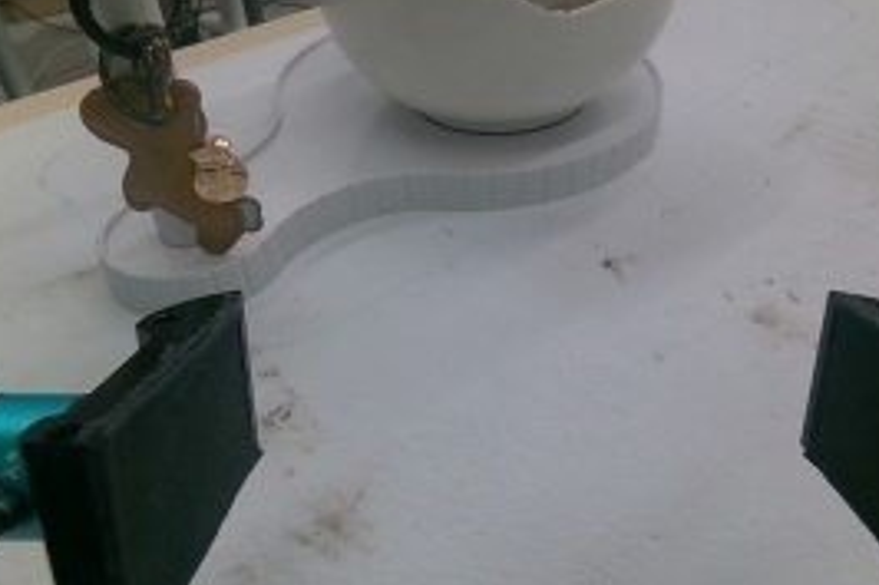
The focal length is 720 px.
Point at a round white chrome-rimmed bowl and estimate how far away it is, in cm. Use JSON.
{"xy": [494, 18], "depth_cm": 22.5}
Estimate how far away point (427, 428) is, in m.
0.192
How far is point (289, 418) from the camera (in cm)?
19.4
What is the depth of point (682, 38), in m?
0.397
